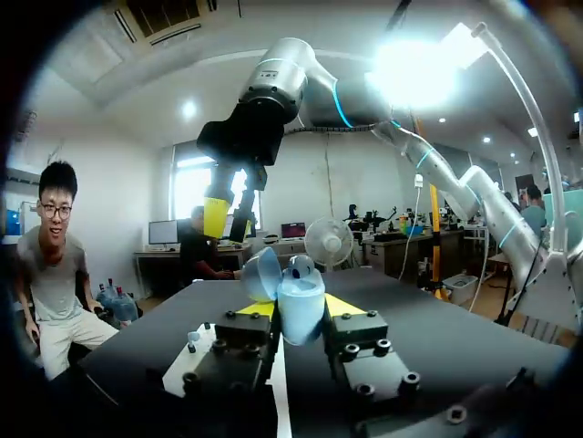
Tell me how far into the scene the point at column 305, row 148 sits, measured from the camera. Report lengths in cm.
284.5 centimeters
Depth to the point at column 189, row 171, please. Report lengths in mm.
2791 millimeters
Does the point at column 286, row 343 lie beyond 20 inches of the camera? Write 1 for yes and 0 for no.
0
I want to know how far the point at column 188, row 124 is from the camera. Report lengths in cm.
221.7 centimeters
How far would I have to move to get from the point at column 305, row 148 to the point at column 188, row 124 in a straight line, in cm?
187.9 centimeters
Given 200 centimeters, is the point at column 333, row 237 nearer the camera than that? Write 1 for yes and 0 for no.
1
